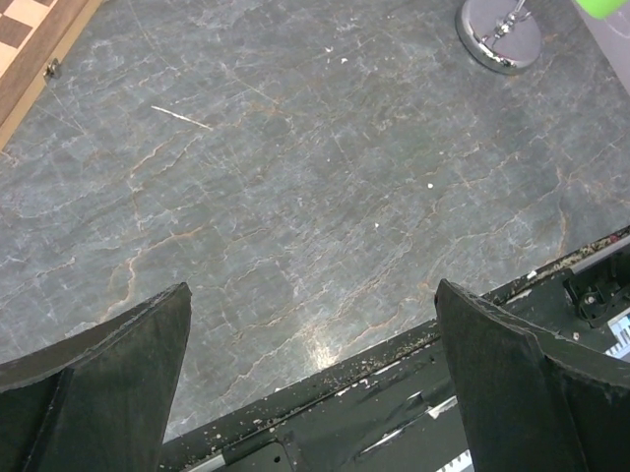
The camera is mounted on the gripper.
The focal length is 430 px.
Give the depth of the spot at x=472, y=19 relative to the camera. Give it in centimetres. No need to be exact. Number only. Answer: 65
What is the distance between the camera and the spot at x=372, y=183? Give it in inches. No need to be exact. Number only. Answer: 20
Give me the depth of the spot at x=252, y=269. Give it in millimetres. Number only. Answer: 446
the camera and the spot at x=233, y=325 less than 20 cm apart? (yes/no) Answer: no
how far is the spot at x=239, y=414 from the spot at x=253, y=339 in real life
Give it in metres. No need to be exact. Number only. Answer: 0.07
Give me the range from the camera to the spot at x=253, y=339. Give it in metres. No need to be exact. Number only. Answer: 0.42
